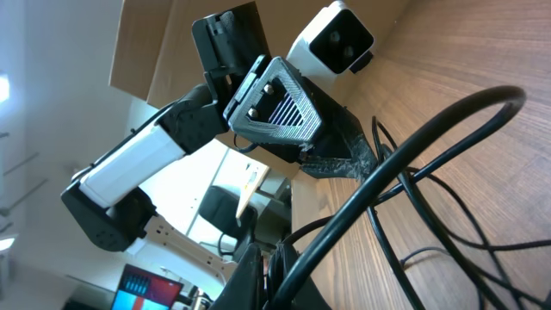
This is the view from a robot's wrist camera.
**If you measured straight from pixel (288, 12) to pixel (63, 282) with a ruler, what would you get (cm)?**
approx. 405.4 cm

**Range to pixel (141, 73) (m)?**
approx. 0.946 m

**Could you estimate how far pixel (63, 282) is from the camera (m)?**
approx. 3.283 m

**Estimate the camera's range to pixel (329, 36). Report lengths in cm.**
approx. 22.2 cm

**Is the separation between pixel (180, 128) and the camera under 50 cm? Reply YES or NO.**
YES

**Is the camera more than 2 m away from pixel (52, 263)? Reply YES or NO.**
YES

